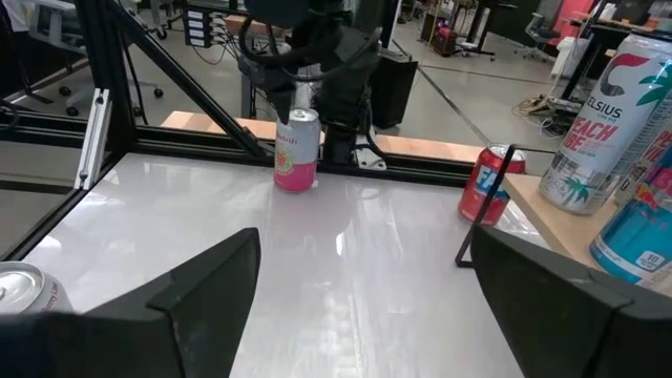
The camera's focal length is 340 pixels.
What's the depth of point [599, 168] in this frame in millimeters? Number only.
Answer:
295
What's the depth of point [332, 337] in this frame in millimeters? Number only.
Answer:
346
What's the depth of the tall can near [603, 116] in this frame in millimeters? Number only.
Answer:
281
